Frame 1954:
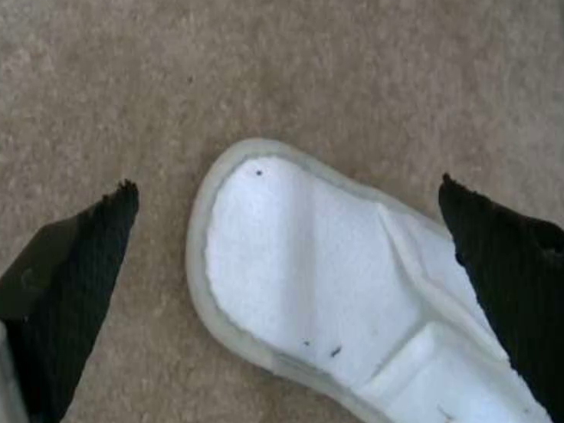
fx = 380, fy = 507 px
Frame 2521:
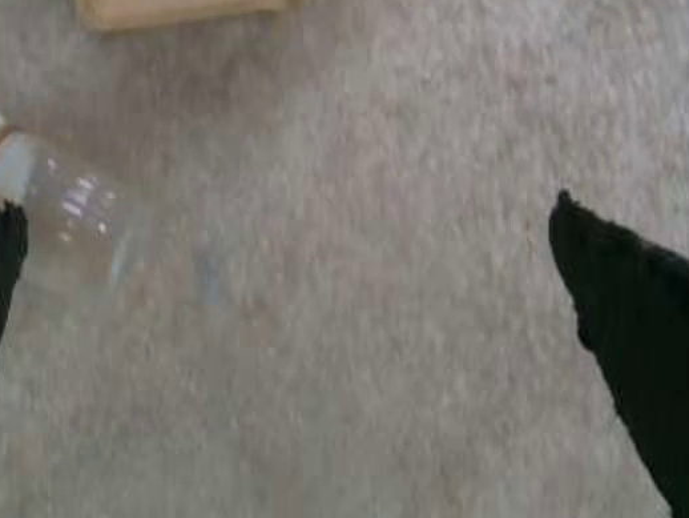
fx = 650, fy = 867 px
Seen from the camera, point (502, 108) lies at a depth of 418 mm.
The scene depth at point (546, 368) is 371 mm.
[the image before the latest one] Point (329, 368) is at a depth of 196 mm.
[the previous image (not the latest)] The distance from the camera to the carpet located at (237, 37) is 211 mm.
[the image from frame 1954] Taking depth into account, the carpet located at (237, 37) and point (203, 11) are 22 mm apart.
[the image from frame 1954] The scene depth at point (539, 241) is 91 mm.
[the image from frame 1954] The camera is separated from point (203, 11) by 203 mm.
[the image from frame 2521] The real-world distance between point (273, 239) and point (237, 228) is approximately 20 mm.
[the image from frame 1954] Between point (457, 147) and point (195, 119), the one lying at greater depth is point (457, 147).
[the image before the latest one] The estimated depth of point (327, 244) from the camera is 202 mm.
